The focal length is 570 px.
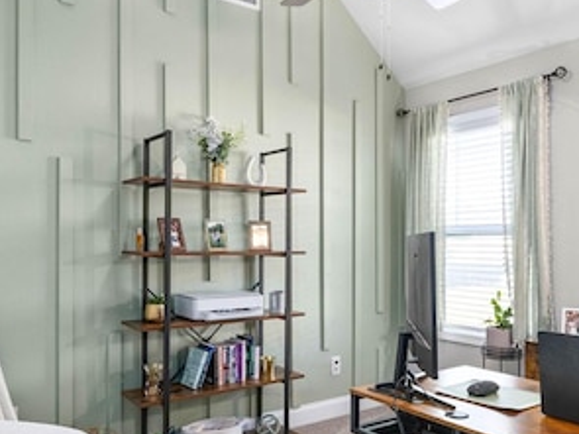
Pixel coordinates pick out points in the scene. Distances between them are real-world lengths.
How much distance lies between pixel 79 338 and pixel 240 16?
238 cm

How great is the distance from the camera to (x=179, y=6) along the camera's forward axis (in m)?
3.83

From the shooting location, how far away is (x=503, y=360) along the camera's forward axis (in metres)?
3.81

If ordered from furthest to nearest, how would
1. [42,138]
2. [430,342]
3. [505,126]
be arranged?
1. [505,126]
2. [42,138]
3. [430,342]

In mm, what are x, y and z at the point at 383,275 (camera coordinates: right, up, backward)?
(801, -498, -4736)

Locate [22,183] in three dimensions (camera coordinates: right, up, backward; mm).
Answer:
(-1454, 177, -3270)

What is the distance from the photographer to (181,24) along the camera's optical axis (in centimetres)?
383

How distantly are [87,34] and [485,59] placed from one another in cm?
272

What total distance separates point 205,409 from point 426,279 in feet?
8.21

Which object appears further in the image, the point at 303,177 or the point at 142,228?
the point at 303,177

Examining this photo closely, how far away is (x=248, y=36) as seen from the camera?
4096mm

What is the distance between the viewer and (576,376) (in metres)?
1.54

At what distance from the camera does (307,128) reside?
14.2ft

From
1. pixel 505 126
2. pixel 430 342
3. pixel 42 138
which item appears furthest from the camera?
pixel 505 126

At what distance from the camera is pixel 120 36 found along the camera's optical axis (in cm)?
360

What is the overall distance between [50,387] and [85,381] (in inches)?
7.4

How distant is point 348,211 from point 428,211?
0.64 metres

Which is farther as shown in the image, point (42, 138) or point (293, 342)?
point (293, 342)

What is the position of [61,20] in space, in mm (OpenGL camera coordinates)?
(-1290, 1118, -3427)

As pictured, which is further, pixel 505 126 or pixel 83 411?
pixel 505 126

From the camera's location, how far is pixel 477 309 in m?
4.20

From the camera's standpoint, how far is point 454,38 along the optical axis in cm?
423

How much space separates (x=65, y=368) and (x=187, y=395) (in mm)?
702
